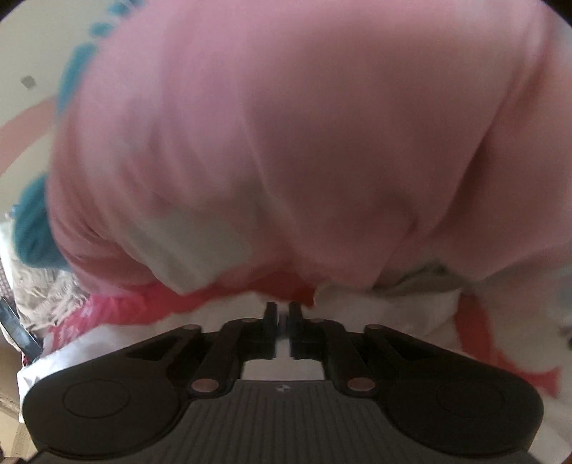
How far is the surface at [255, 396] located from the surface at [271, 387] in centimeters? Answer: Best guess: 0.5 cm.
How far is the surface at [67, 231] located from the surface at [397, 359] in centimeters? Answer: Best guess: 24.8 cm.
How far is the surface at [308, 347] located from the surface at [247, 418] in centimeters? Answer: Best guess: 5.1 cm.
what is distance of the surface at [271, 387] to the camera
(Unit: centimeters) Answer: Depth: 5.7 cm.
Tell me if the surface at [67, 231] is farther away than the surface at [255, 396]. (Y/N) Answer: Y.
